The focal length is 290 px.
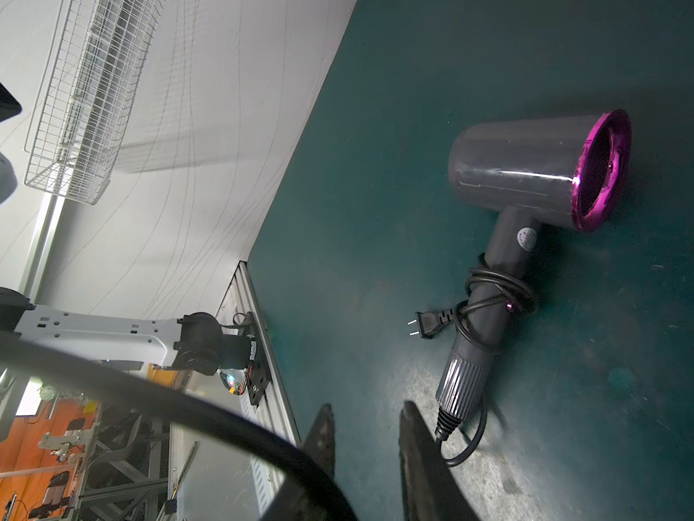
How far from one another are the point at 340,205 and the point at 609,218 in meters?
0.386

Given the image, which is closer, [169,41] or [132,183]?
[169,41]

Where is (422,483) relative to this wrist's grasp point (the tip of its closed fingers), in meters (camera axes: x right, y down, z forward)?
(0.011, -0.001, -0.029)

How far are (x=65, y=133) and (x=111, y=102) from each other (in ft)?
0.315

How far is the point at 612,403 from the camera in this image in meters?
0.189

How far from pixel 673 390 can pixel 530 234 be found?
120mm

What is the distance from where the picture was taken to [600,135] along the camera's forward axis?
0.180 metres

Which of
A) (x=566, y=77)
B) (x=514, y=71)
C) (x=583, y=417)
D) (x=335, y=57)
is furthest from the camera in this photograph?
(x=335, y=57)

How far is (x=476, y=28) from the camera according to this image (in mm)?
377

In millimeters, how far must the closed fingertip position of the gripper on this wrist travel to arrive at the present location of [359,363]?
304

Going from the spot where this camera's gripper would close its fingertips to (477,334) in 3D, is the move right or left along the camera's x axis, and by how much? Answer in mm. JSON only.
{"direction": "right", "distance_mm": 102}

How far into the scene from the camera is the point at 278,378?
545 mm

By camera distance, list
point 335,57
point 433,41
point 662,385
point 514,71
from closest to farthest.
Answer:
1. point 662,385
2. point 514,71
3. point 433,41
4. point 335,57

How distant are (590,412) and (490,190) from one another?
167 mm

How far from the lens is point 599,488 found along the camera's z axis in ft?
0.607

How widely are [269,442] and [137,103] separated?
0.776 metres

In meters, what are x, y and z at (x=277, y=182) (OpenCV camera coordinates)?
(-0.188, -0.202, 0.813)

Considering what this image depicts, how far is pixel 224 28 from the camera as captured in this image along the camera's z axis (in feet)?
2.055

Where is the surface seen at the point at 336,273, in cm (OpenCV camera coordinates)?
(-1.5, 1.9, 48.4)

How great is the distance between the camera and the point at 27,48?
1.721 ft

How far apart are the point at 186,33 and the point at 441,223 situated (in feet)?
2.120

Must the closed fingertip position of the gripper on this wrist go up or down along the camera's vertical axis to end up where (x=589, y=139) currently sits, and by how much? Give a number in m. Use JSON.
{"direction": "up", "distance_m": 0.120}

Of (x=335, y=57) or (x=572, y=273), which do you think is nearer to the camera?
(x=572, y=273)

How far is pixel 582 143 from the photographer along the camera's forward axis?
0.179 metres

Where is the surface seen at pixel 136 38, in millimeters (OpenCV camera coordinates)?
(-390, -385, 557)

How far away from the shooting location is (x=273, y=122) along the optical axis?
742 mm

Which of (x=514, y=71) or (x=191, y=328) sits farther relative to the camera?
(x=191, y=328)
